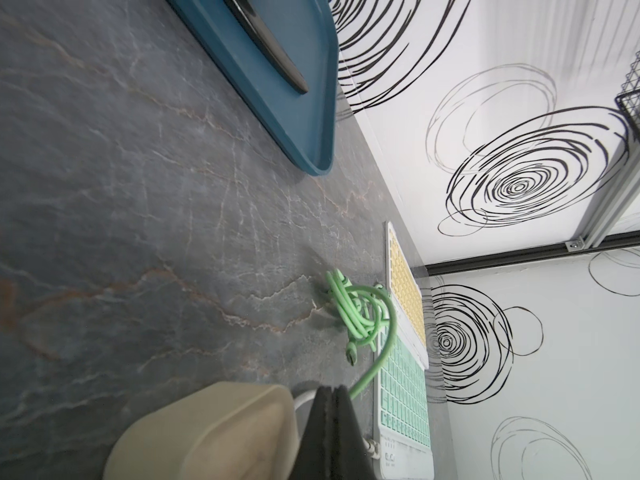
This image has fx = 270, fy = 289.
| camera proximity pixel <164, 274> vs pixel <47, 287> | Pixel <47, 287> |
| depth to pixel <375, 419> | 9.0 inches |
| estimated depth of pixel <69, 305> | 2.8 inches |
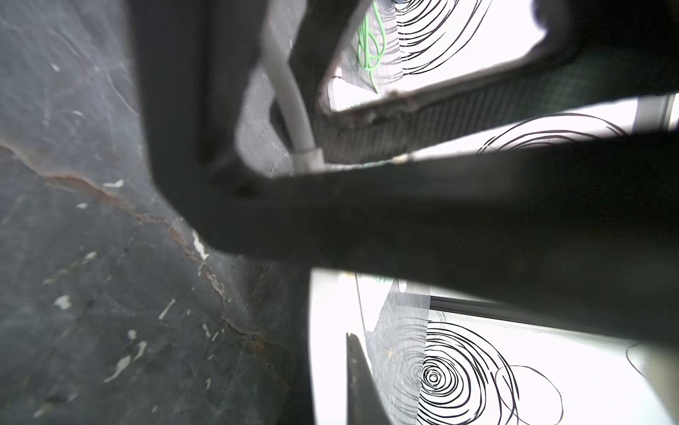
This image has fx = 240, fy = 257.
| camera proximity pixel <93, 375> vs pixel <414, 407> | Pixel <93, 375> |
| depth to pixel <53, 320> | 2.6 inches |
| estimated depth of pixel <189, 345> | 3.8 inches |
